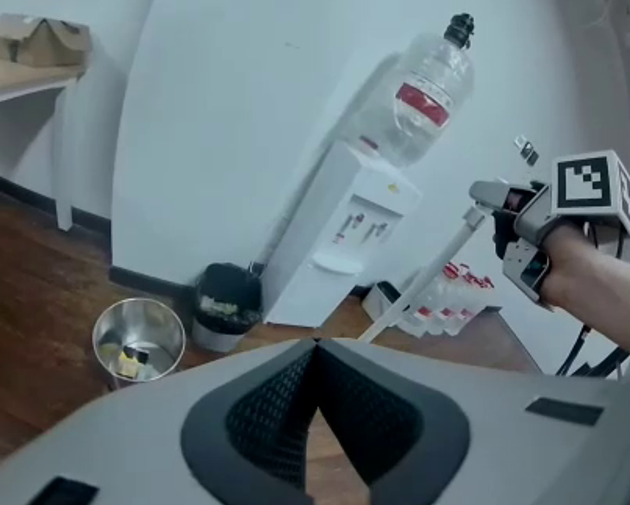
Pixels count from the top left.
Which of these is closer to the viewer: pixel (386, 27) or pixel (483, 146)?
Answer:
pixel (386, 27)
Compute the norm of the vector from pixel (386, 27) to pixel (279, 183). [mm]
Answer:
about 712 mm
Which is farther out, pixel (304, 124) or pixel (288, 202)?
Answer:
pixel (288, 202)
Which is the far one, pixel (508, 330) or pixel (352, 147)?
Answer:
pixel (508, 330)
